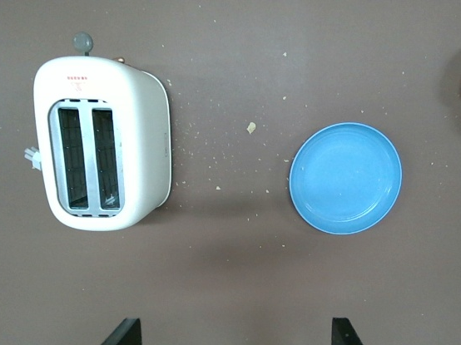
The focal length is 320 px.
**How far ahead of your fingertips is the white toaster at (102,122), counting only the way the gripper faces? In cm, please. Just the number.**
27.0

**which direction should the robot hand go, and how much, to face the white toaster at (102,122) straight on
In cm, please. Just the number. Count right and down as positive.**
-19.4, -14.5

